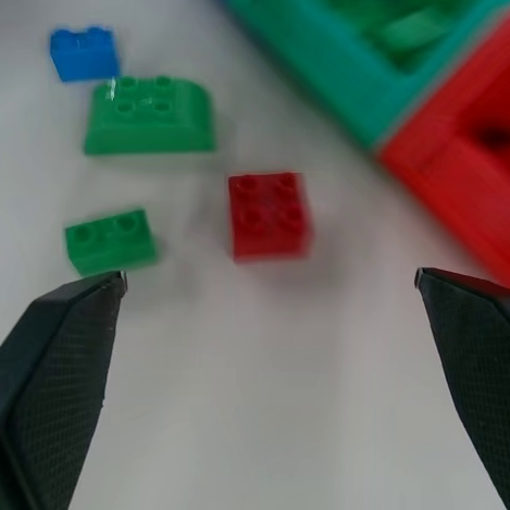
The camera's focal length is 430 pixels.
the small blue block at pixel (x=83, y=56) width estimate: 3.1 cm
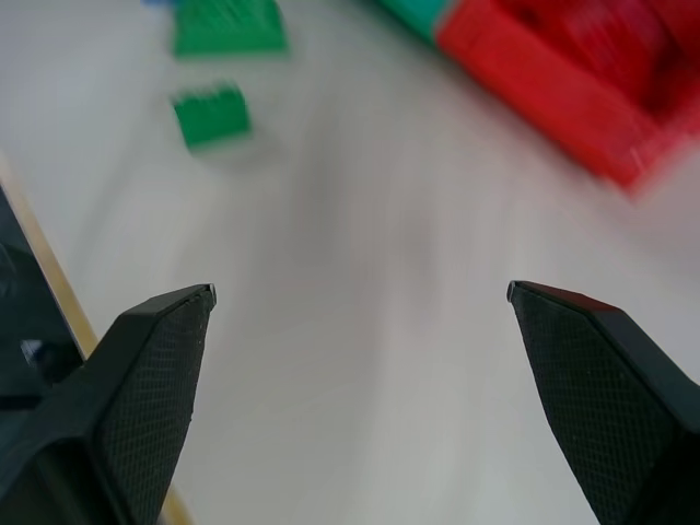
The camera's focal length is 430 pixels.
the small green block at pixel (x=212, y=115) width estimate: 2.9 cm
